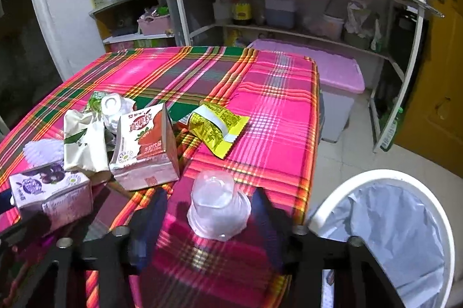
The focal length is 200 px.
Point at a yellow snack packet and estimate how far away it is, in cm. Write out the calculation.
Location: (219, 127)
Edge pixels: (193, 111), (236, 139)
Size in pixels = sqrt((236 - 193)^2 + (139 - 111)^2) = 51 px
True size: about 4.7 cm
Depth = focal length * true size / size in pixels = 200 * 4.7 / 51 = 18.4 cm
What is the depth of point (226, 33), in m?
1.138
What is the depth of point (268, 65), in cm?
29.8
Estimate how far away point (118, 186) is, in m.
0.172
